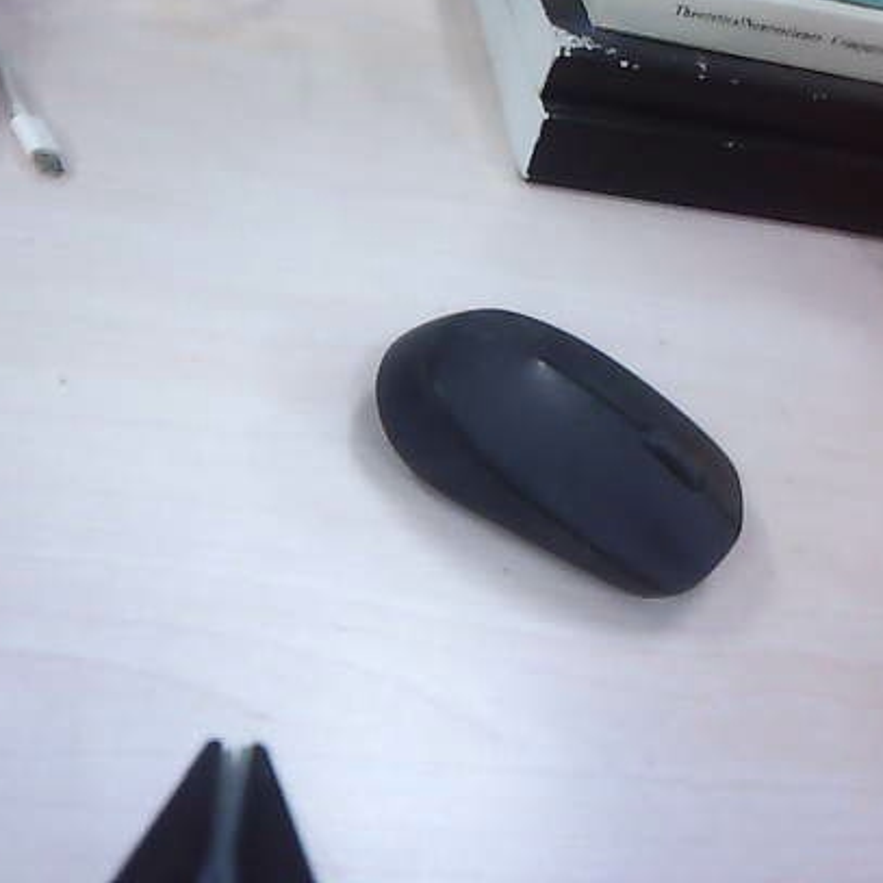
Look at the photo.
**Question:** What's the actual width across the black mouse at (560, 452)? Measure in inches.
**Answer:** It's about 2.0 inches across.

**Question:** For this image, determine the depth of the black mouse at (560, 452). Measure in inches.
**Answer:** Maybe 8.9 inches.

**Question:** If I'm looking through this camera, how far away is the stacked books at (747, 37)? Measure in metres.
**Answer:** Somewhere near 0.361 metres.

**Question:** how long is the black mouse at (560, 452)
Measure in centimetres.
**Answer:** I'd say 9.3 centimetres.

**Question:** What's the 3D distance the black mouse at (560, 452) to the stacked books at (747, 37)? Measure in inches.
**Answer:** Around 8.6 inches.

